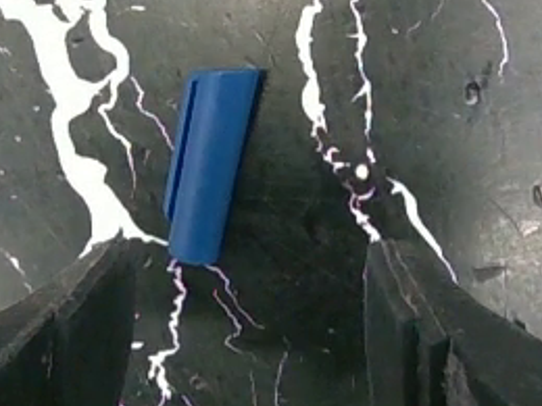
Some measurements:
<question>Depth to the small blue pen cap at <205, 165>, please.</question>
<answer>Roughly 16.5 cm.</answer>
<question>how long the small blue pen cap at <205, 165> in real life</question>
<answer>Maybe 4.2 cm.</answer>
